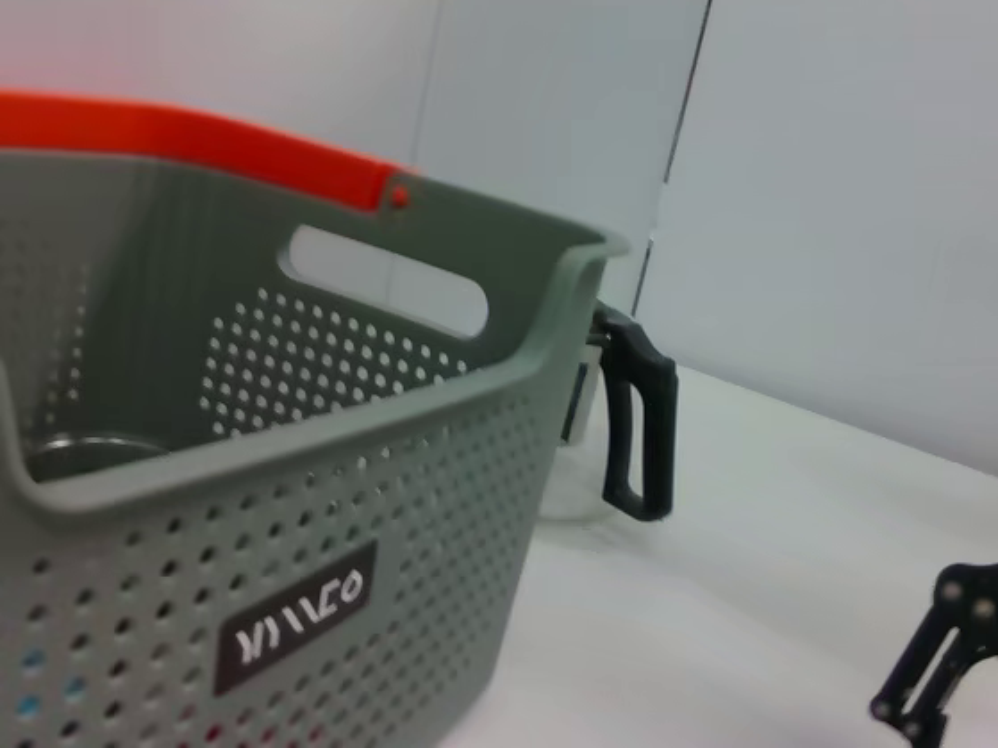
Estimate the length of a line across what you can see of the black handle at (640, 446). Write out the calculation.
Actual size ≈ 11.2 cm
Edge pixels: (632, 319), (646, 521)
Size in the image = √((646 − 632)² + (521 − 319)²) = 202 px
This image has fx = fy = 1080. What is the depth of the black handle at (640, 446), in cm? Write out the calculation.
Depth = focal length × actual size ÷ size in the image = 1080 × 11.2 ÷ 202 = 59.9 cm
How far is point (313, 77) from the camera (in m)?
0.600
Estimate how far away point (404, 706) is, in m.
0.352
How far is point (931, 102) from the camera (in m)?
0.912
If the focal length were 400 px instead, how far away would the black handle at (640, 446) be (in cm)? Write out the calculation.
Depth = focal length × actual size ÷ size in the image = 400 × 11.2 ÷ 202 = 22.2 cm
